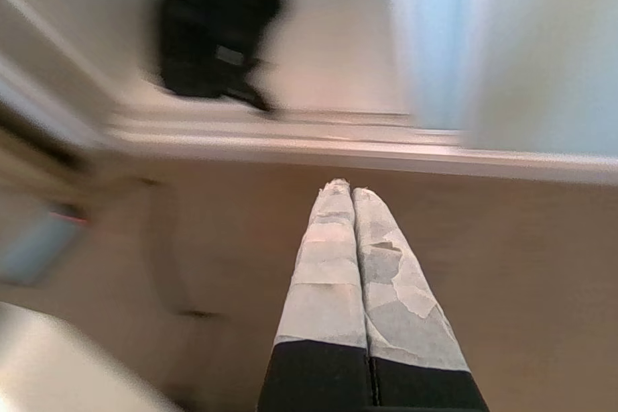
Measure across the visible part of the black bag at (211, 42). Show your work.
Real size ~ 25.3 cm
Edge pixels: (158, 38), (258, 47)
Apparent size = sqrt((258 - 158)**2 + (47 - 38)**2) = 100 px
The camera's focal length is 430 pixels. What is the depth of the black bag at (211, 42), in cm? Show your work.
Distance from the camera = focal length * real size / apparent size = 430 * 25.3 / 100 = 108.8 cm
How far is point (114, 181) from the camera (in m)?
1.174
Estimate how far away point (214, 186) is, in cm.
109.6
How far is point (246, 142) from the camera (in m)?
1.029
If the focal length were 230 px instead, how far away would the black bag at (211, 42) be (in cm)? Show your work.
Distance from the camera = focal length * real size / apparent size = 230 * 25.3 / 100 = 58.2 cm
